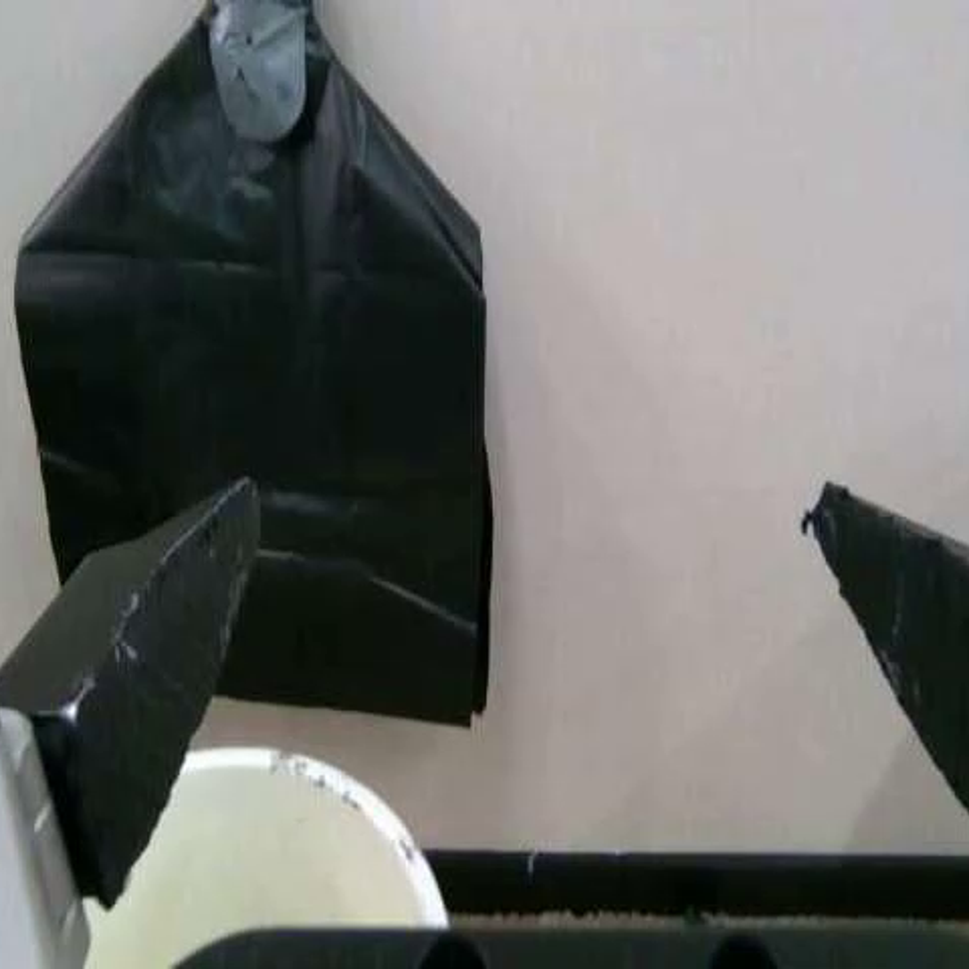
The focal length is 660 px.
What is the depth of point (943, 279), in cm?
45.8
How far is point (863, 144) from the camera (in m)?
0.439
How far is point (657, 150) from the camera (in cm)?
44.7
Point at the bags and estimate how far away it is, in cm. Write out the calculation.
Location: (259, 404)
Edges: (25, 373), (483, 358)
Size in the image = √((483 - 25)² + (373 - 358)²) = 458 px
Physical size ≈ 30.0 cm
Depth = focal length · physical size / size in the image = 660 · 30.0 / 458 = 43.2 cm
